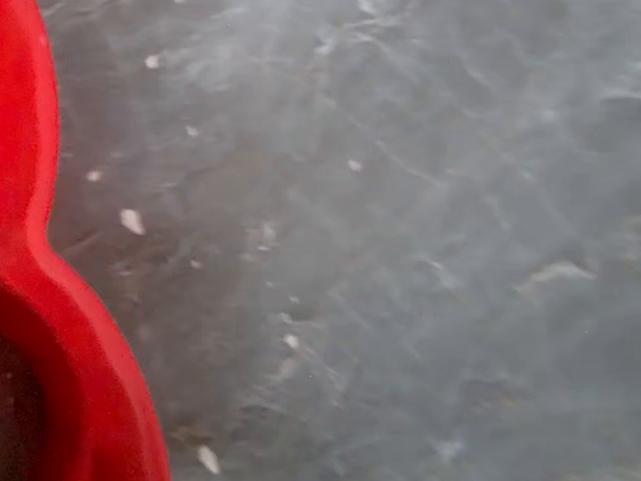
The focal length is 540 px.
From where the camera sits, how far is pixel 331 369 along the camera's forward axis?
13.7cm

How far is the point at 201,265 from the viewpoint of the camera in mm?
133

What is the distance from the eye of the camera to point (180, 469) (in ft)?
0.43

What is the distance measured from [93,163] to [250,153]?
40 millimetres

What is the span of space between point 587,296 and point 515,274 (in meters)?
0.01

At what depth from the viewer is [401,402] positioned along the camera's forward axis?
140mm

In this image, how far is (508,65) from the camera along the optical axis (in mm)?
146

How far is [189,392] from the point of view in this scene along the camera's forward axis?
13.1 cm

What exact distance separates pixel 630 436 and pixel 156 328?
10.4 cm

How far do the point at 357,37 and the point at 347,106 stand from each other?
0.02 meters

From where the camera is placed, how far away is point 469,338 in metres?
0.14

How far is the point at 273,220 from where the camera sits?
136 millimetres

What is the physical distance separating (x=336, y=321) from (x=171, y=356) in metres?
0.04

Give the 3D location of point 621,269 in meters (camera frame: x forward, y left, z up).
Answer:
(0.148, -0.060, -0.005)

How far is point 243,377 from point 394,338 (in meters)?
0.04

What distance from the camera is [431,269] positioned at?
0.14 m

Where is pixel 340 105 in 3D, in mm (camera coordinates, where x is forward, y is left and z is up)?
(140, -3, 30)

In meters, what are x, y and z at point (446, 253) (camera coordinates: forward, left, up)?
(0.142, -0.026, -0.003)
